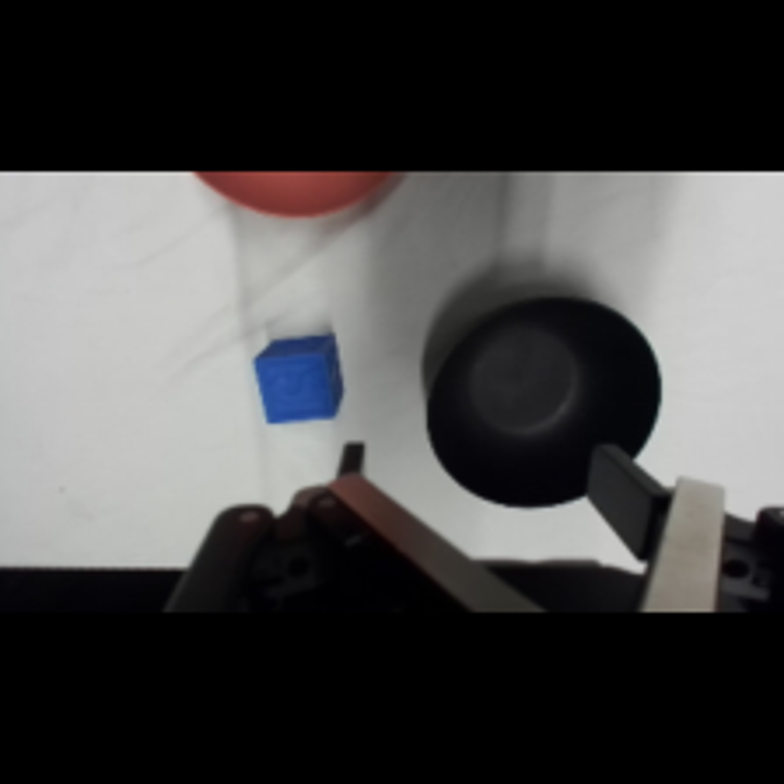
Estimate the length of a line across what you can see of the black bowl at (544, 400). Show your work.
Physical size ≈ 17.6 cm
Opposite edges: (428, 402), (659, 402)
Apparent size = 659 - 428 = 231 px
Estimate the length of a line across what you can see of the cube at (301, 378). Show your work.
Physical size ≈ 6.0 cm
Opposite edges: (261, 384), (337, 374)
Apparent size = √((337 - 261)² + (384 - 374)²) = 77 px
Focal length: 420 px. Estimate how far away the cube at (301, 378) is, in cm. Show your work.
Depth = focal length · physical size / apparent size = 420 · 6.0 / 77 = 32.7 cm
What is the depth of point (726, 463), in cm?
41.2
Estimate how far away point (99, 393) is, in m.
0.387
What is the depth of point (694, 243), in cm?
33.7
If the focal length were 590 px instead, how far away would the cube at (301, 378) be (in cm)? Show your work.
Depth = focal length · physical size / apparent size = 590 · 6.0 / 77 = 46.0 cm
